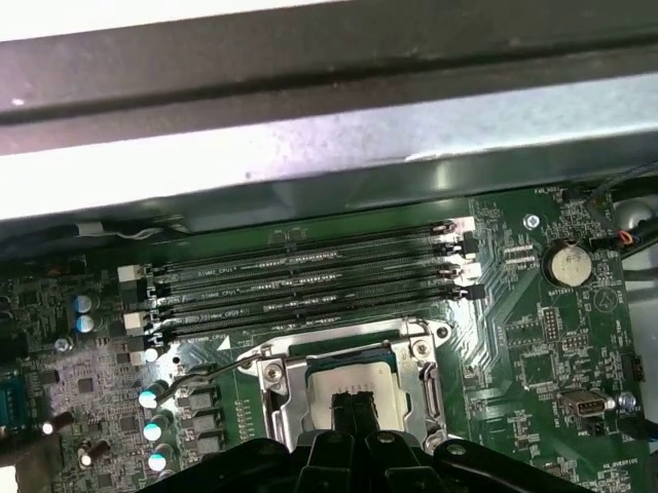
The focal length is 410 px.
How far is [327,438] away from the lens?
0.367 ft

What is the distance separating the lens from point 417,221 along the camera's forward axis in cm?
19.4

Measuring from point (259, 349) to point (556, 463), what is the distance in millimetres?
156

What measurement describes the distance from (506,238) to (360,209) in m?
0.074

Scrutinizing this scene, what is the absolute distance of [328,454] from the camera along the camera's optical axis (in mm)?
101

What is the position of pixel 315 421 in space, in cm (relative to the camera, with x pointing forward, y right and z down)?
(18.5, -0.5, 7.8)

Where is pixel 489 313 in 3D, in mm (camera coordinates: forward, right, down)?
(197, 79, 31)

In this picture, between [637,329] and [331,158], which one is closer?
[331,158]

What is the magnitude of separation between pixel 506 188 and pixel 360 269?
0.080 m

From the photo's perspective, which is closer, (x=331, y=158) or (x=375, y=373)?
(x=331, y=158)

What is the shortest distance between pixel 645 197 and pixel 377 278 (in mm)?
156

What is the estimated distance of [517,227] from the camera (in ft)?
0.652

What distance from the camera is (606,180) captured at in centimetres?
19.8

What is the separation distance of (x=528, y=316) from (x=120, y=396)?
0.198 metres

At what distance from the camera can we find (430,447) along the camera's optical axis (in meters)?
0.188

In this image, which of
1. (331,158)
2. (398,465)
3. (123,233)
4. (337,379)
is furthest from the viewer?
(337,379)

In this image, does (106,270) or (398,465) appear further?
(106,270)

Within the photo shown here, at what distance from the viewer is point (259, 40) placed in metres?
0.043

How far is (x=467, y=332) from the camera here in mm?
197

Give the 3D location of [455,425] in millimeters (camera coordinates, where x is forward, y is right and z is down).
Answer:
(196, 62, 85)

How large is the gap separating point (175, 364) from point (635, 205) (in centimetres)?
25.1

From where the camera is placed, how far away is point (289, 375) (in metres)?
0.186

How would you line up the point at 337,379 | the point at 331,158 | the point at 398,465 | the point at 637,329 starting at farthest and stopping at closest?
1. the point at 637,329
2. the point at 337,379
3. the point at 398,465
4. the point at 331,158
